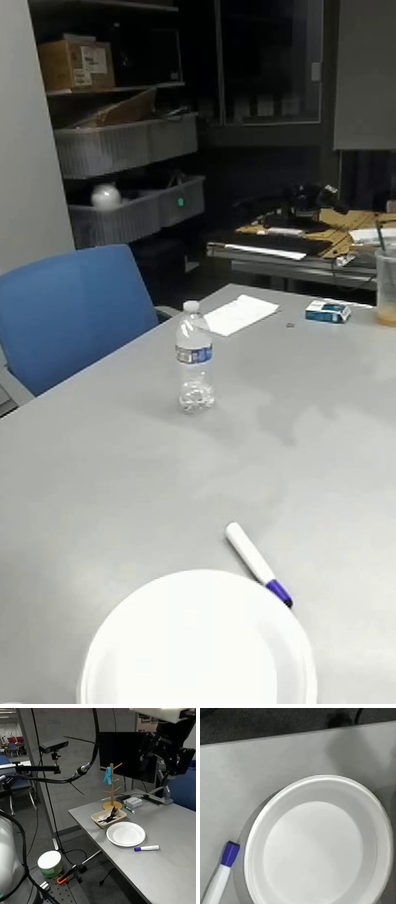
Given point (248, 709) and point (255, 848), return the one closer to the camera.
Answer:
point (255, 848)
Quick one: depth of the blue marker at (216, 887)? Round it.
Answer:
0.61 m
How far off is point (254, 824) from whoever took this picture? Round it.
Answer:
0.62 m
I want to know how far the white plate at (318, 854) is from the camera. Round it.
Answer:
0.68 m
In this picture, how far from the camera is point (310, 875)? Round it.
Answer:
0.68 m
